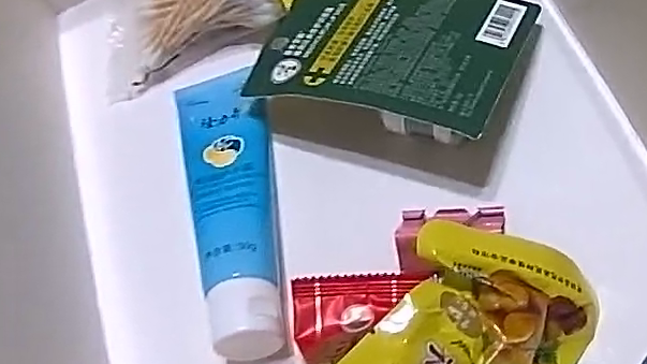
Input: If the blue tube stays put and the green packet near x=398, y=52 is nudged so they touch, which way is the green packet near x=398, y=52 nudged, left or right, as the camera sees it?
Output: left
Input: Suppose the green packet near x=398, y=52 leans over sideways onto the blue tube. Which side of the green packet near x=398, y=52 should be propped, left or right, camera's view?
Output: left
